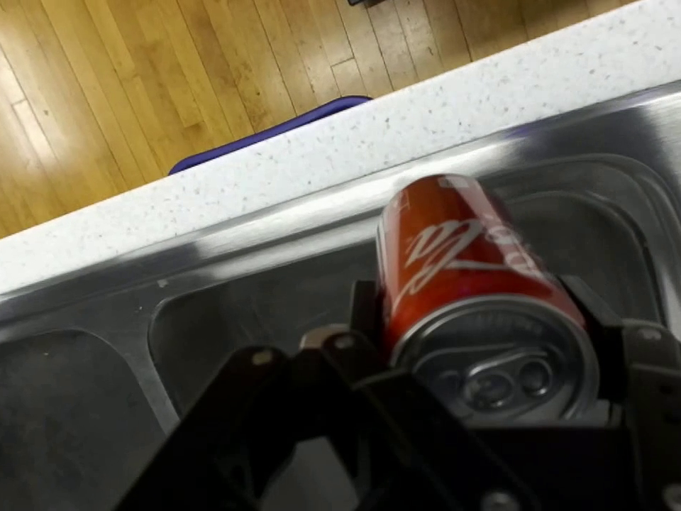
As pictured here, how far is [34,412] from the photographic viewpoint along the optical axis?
0.670 m

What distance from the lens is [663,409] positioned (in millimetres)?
84

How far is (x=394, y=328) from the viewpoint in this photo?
0.137 m

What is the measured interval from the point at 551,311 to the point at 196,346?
1.227 ft

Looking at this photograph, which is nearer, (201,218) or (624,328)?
(624,328)

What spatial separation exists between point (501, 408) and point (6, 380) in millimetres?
698

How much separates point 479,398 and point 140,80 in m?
1.361

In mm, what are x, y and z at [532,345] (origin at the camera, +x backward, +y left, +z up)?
(-129, -49, -23)

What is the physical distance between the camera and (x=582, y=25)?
0.249 m

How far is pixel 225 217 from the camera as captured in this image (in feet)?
1.143

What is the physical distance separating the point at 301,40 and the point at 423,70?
281 millimetres

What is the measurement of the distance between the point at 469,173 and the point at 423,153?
2.9 centimetres

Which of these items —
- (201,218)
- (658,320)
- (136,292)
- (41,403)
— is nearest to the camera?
(658,320)

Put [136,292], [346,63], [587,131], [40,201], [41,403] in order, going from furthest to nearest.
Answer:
[40,201]
[346,63]
[41,403]
[136,292]
[587,131]

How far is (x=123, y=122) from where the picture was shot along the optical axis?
1.356m

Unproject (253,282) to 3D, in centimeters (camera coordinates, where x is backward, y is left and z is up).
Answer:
(-49.9, 8.2, -2.6)

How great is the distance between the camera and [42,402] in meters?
0.661

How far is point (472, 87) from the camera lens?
0.274 m

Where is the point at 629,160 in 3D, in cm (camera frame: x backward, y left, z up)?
(-26.1, -15.0, 4.9)

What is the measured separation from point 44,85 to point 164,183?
1.283 meters

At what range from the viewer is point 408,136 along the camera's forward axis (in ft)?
0.962

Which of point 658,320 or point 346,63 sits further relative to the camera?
point 346,63

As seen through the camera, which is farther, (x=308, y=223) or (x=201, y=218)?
(x=201, y=218)
